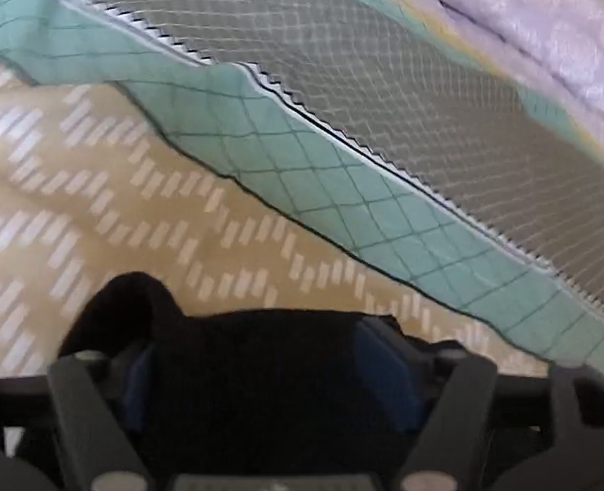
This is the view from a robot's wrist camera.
Compute the depth of the spot at (392, 10) in camera coordinates.
A: 14cm B: 48cm C: 26cm
=> B
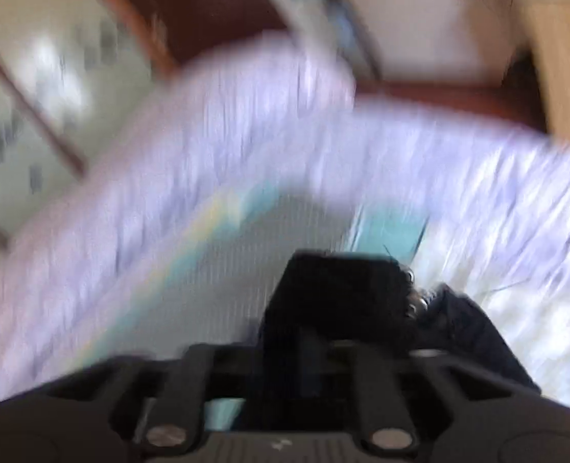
Compute the depth of the spot at (515, 222) in camera coordinates.
A: 34cm B: 48cm
=> A
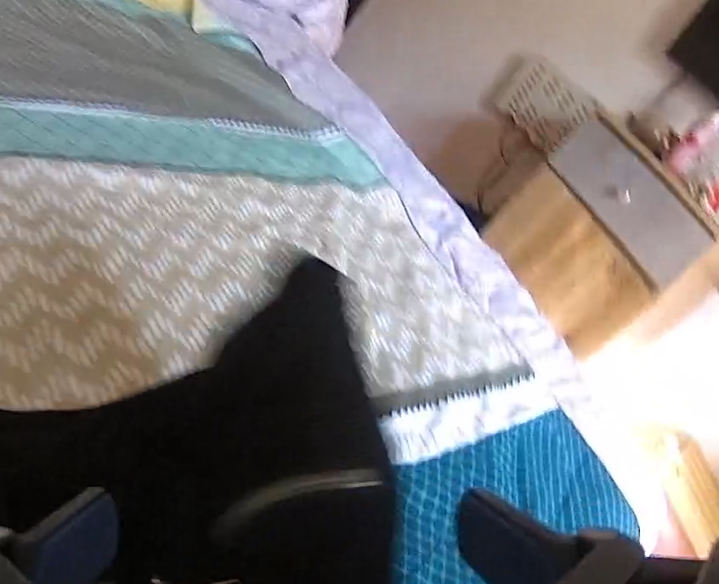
Compute the depth of the spot at (636, 251) in camera coordinates.
A: 119cm B: 65cm
=> A
